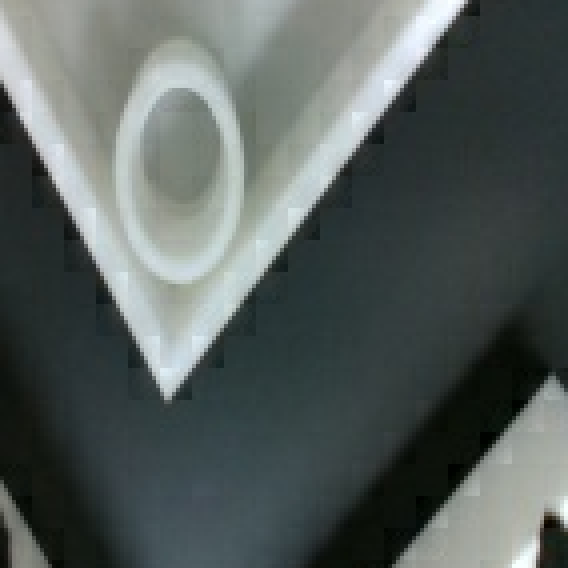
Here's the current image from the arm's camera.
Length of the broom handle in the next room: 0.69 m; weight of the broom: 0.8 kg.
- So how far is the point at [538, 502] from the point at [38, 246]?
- 15.5 centimetres.
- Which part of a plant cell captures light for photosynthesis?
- The chloroplast
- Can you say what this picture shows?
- A blurry close-up shows the corner of a white box-like object with a hollow white ring or tube inside it, against a dark grey background, with pale shapes in the bottom corners.
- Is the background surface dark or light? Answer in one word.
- Dark
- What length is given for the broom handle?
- The broom handle is given as 0.69 m long.
